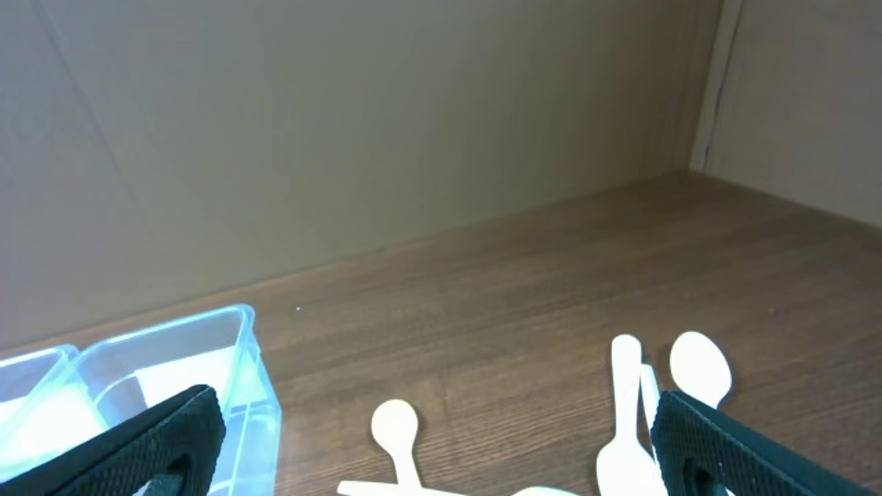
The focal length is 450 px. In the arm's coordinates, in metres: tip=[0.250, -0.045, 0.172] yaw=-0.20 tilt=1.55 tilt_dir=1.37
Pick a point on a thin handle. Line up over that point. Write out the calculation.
Thin handle: pixel (626, 345)
Where the gripper would land: below the image
Gap right in the image ≈ 0.124 m
Gap up in the image ≈ 0.226 m
Image right, in the arm's axes = (cos(yaw), sin(yaw)) = (cos(-0.20), sin(-0.20)) = (0.980, -0.199)
Image up, in the arm's axes = (-sin(yaw), cos(yaw)) = (0.199, 0.980)
Move = gap right × image right + gap up × image up = 0.124 × (0.980, -0.199) + 0.226 × (0.199, 0.980) = (0.166, 0.197) m
Goal = tip + move = (0.250, -0.045) + (0.166, 0.197) = (0.416, 0.152) m
Length of the move = √(0.166² + 0.197²) = 0.258 m
Already lined up (within 0.02 m)? 0.258 ≥ 0.02, so no
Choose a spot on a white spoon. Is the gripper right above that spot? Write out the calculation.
White spoon: pixel (393, 422)
Where the gripper would land: below the image
Gap right in the image ≈ -0.067 m
Gap up in the image ≈ 0.176 m
Image right, in the arm's axes = (cos(yaw), sin(yaw)) = (cos(-0.20), sin(-0.20)) = (0.980, -0.199)
Image up, in the arm's axes = (-sin(yaw), cos(yaw)) = (0.199, 0.980)
Move = gap right × image right + gap up × image up = -0.067 × (0.980, -0.199) + 0.176 × (0.199, 0.980) = (-0.031, 0.186) m
Goal = tip + move = (0.250, -0.045) + (-0.031, 0.186) = (0.219, 0.141) m
Length of the move = √((-0.031)² + 0.186²) = 0.189 m
Lined up (within 0.02 m)? 0.189 ≥ 0.02, so no
